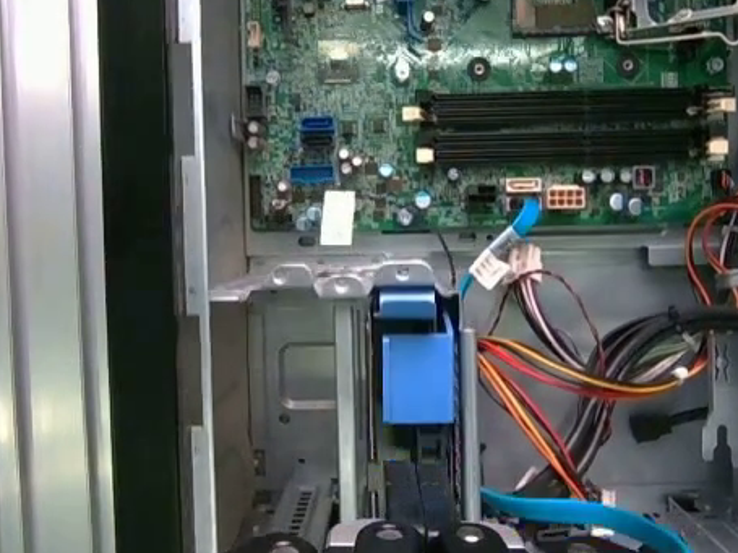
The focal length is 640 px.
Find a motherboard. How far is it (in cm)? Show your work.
Position in the image: (446, 68)
Opposite edges: (245, 40), (724, 40)
Apparent size = 724 - 245 = 479 px
True size ≈ 23.9 cm
Depth = focal length · true size / apparent size = 640 · 23.9 / 479 = 31.9 cm
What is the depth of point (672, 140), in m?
0.32
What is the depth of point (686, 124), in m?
0.32
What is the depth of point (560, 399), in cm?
33.6
